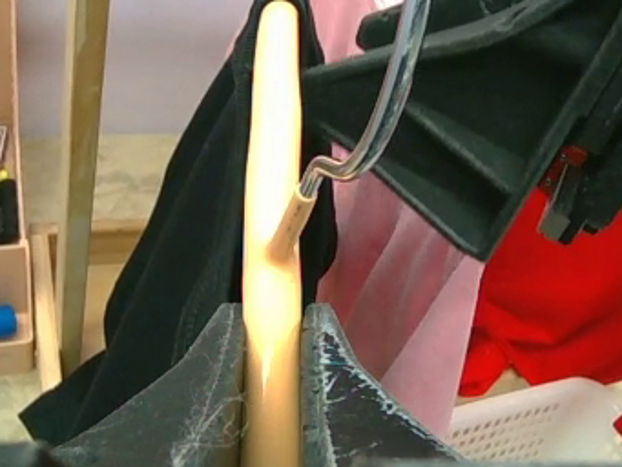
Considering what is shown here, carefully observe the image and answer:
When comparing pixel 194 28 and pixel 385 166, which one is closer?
pixel 385 166

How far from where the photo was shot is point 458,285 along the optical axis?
1.020 ft

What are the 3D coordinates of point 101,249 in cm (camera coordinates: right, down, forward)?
(-20.2, 1.5, 68.6)

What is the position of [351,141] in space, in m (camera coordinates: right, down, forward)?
(0.012, -0.027, 0.208)

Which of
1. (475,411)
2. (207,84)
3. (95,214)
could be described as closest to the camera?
(475,411)

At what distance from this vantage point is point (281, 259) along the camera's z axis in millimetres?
139

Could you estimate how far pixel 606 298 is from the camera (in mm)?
579

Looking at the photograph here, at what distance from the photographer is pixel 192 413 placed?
0.294 ft

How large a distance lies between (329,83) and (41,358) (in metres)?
0.437

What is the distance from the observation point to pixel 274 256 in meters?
0.139

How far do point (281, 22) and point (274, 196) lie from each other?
0.071 metres

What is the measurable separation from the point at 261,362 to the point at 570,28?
0.351 feet

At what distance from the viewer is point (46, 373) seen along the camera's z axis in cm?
54.7

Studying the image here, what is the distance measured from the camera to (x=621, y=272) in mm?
560

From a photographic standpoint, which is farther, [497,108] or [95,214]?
[95,214]

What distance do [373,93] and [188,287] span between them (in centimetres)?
8.5

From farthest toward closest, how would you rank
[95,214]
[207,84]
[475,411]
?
[207,84]
[95,214]
[475,411]

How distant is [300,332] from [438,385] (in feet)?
0.731

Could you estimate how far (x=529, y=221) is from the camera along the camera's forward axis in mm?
629

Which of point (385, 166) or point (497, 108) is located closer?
point (497, 108)

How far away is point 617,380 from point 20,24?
2.162 ft

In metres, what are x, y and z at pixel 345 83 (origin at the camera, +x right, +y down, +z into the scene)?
(0.010, -0.043, 0.200)

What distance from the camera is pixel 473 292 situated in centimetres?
31.1
